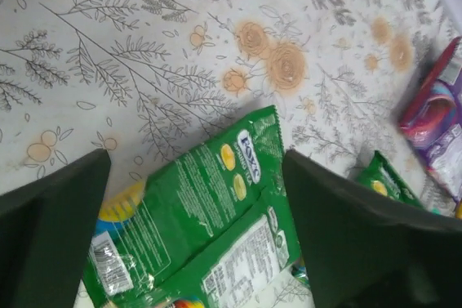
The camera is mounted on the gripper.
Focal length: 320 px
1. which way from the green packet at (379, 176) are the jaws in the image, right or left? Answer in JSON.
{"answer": "left"}
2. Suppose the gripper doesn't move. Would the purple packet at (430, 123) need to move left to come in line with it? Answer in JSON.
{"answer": true}
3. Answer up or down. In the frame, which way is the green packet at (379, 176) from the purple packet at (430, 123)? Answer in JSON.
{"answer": "down"}
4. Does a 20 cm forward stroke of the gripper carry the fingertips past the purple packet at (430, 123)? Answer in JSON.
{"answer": true}
